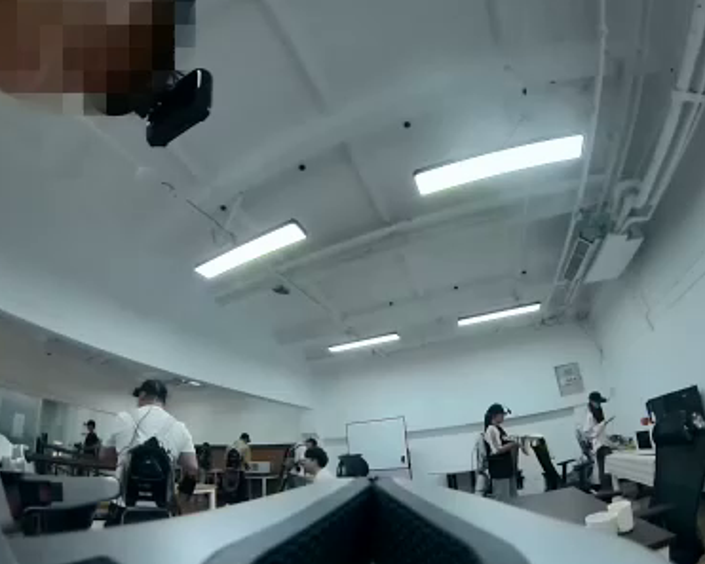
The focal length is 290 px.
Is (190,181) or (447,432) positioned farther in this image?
(447,432)

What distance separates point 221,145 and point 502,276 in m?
4.061

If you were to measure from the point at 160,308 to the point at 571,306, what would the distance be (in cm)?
661.6

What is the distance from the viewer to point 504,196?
9.359 ft

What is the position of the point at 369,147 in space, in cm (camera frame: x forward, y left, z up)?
(273.7, -15.0, 130.8)

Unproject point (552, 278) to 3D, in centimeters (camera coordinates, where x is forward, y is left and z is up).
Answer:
(408.0, -321.4, 17.7)

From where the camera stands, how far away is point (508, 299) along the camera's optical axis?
4553mm

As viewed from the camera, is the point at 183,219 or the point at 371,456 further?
the point at 371,456

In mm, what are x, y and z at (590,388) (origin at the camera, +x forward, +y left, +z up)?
(3865, -4220, -1717)

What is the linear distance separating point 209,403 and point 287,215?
19.276 ft

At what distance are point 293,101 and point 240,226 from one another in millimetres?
1692

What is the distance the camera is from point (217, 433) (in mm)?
6026

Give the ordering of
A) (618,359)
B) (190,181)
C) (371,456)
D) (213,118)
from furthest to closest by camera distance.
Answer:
(371,456), (618,359), (190,181), (213,118)

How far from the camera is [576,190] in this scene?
2.774m

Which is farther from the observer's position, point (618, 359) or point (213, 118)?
point (618, 359)

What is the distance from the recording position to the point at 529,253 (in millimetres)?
3724

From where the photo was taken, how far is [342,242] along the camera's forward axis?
3535mm

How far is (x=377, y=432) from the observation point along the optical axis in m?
4.759

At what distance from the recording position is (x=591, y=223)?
8.915 feet

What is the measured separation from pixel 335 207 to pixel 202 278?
236.0 centimetres

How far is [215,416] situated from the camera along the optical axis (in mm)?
6352

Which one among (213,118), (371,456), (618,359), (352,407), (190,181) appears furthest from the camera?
(352,407)

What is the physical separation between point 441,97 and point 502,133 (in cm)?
71.0
